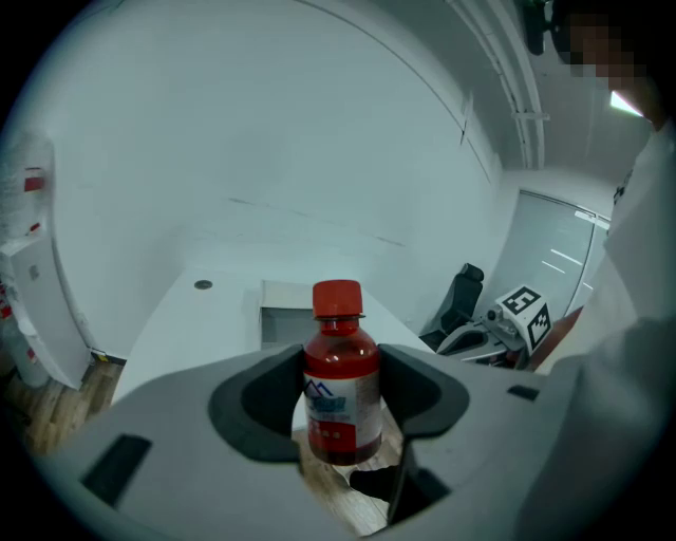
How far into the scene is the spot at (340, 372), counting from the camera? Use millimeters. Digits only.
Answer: 73
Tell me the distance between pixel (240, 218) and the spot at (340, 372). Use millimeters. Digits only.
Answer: 606
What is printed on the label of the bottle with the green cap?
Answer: The bottle's cap is red rather than green, and its label shows a blue peaked logo on a white background above a red band.
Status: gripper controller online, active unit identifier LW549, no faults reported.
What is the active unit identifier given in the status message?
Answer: The active unit identifier is LW549.
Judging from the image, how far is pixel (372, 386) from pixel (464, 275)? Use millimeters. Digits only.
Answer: 2162
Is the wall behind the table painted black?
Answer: No, it is pale.
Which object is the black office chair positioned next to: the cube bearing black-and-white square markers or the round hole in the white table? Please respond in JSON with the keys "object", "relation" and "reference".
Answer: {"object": "black office chair", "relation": "next to", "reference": "cube bearing black-and-white square markers"}
